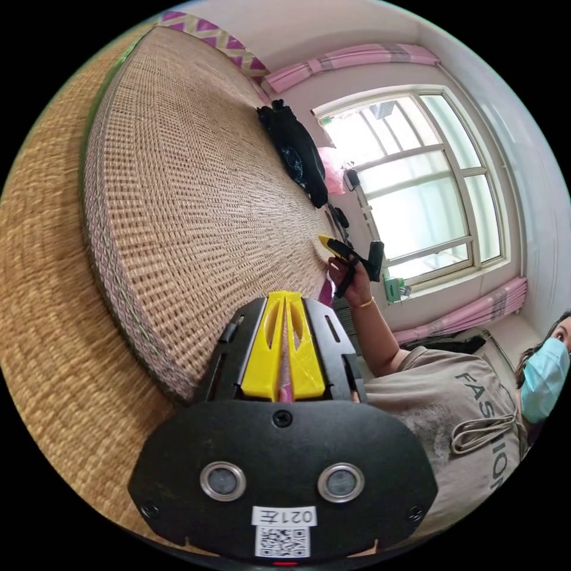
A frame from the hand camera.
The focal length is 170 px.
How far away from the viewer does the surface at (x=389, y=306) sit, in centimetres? That's 181 centimetres.
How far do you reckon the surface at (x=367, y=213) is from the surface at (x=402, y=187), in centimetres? ~58 centimetres
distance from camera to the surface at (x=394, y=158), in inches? Around 51 inches.
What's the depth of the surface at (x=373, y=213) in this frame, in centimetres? That's 166 centimetres.
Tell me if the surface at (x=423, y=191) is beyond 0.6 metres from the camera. Yes.
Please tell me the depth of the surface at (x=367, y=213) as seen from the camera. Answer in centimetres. Looks like 159 centimetres.
